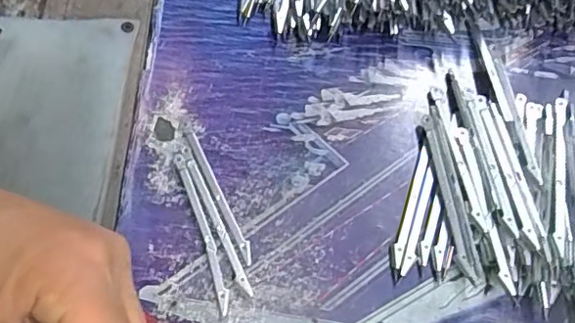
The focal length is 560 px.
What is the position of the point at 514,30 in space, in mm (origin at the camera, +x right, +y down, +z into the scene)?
(140, -80, 343)

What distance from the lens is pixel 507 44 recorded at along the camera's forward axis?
1.122 ft

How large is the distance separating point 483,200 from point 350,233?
7.2 centimetres

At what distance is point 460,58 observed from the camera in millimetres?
340

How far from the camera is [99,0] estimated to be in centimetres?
35.3

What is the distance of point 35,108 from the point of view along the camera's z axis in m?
0.318

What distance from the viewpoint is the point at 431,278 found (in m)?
0.292

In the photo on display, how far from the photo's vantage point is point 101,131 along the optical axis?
12.45 inches

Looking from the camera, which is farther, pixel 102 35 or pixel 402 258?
pixel 102 35

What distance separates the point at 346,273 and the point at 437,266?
48 mm

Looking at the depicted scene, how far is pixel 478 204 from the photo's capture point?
0.958 ft

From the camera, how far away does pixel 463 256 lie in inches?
11.34

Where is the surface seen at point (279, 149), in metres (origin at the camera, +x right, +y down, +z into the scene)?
(-0.005, -0.007, 0.319)

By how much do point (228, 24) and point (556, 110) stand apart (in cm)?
19.8

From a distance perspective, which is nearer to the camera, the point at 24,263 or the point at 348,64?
the point at 24,263

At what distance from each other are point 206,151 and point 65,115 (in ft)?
0.273

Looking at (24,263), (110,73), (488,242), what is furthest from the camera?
(110,73)

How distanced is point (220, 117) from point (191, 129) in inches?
0.72

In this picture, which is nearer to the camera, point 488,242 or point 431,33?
point 488,242

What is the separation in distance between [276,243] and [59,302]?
14.3 centimetres

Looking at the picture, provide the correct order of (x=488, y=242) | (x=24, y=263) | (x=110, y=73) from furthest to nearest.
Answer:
(x=110, y=73) → (x=488, y=242) → (x=24, y=263)

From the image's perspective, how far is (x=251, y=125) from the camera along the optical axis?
323 mm

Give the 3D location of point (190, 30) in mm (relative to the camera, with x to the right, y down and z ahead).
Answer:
(-60, -81, 344)
